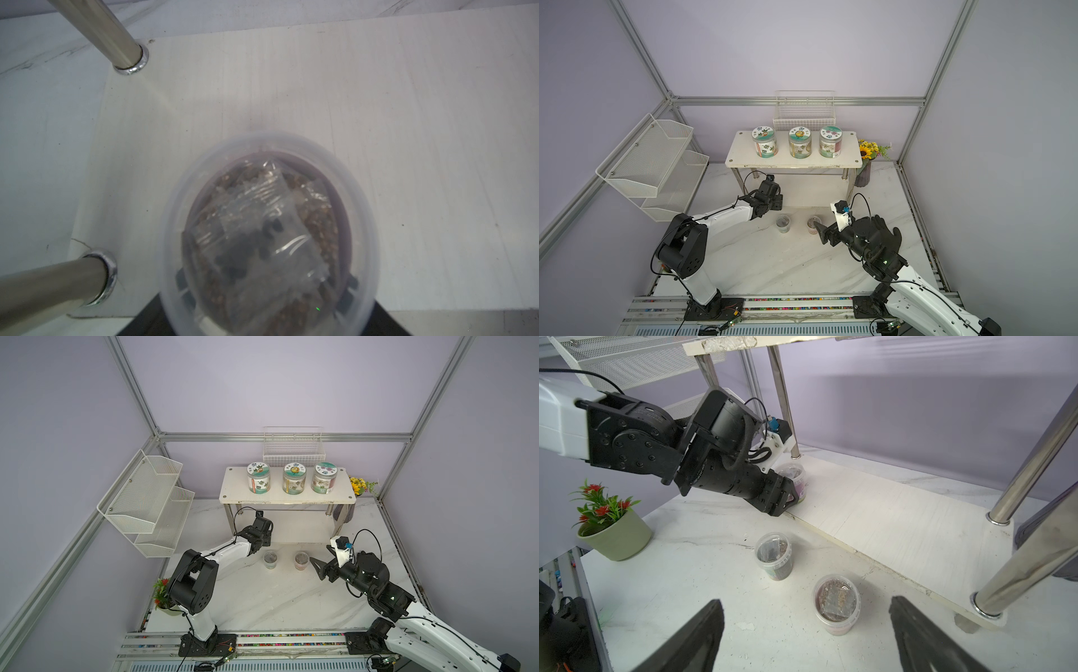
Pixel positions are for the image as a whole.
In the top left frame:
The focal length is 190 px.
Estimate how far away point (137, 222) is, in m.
0.125
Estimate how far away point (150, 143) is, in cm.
14.0
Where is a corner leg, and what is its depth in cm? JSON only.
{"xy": [117, 44], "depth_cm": 14.0}
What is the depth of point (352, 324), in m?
0.067
